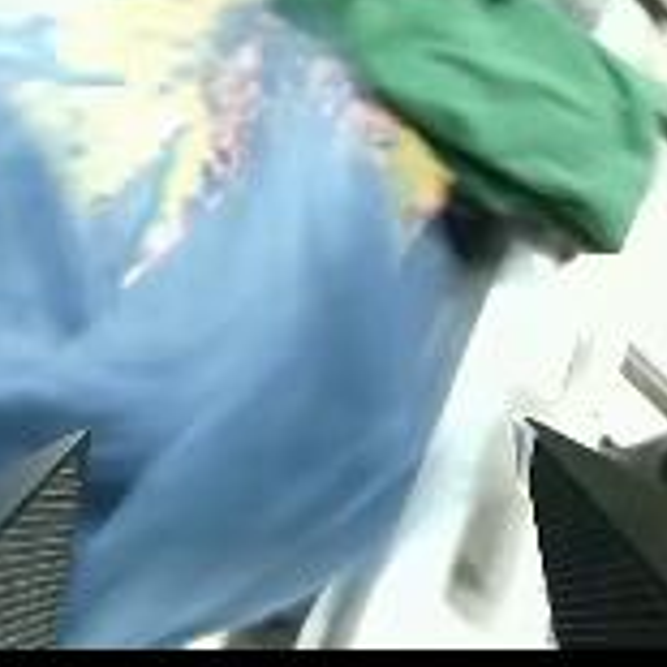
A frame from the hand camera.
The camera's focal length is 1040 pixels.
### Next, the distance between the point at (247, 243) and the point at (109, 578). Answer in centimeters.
Approximately 21.8 centimeters.

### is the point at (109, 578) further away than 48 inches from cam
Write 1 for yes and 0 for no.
0

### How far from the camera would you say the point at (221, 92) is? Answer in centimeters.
About 64.5 centimeters from the camera.

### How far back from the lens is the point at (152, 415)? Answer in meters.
Looks like 0.550 meters.

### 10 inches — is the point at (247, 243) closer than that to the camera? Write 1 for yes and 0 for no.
0

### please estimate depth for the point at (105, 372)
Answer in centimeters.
53.7 centimeters.

